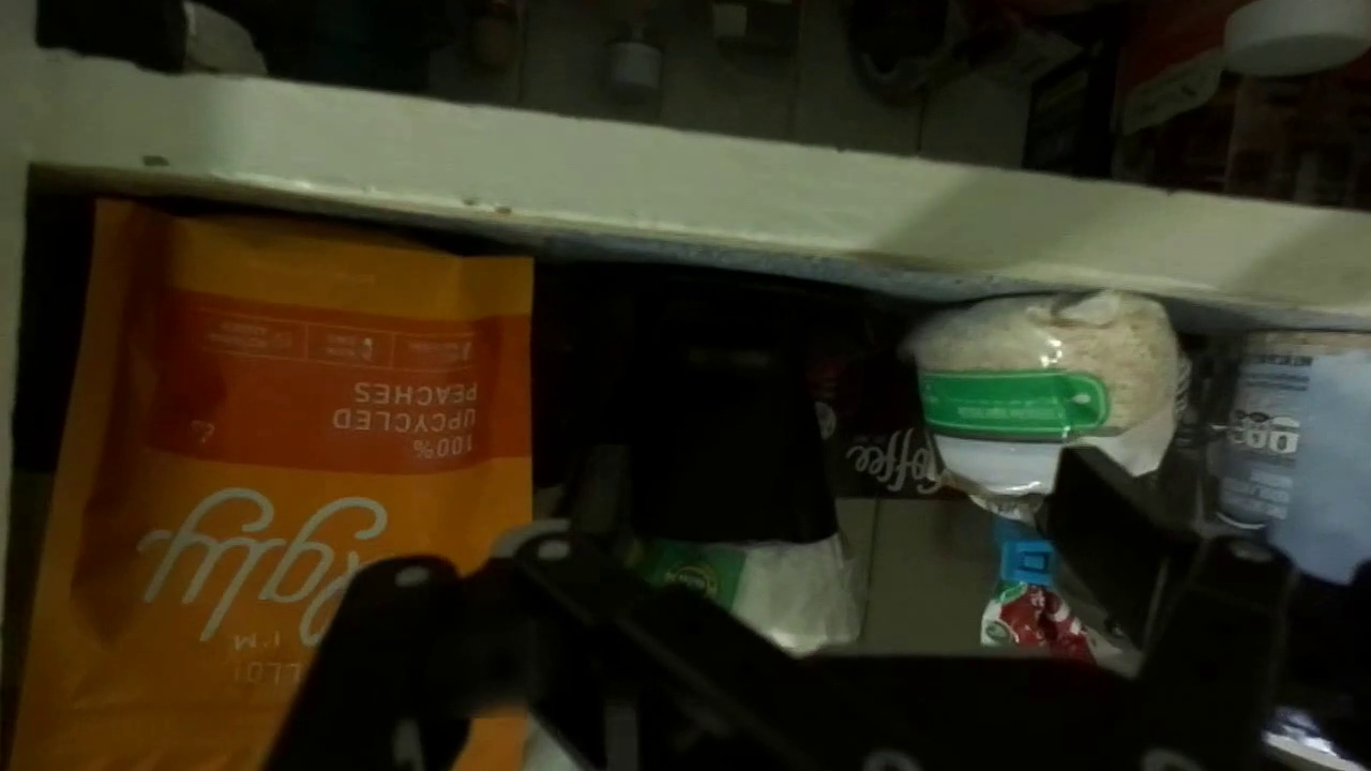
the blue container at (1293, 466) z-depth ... 25.9 centimetres
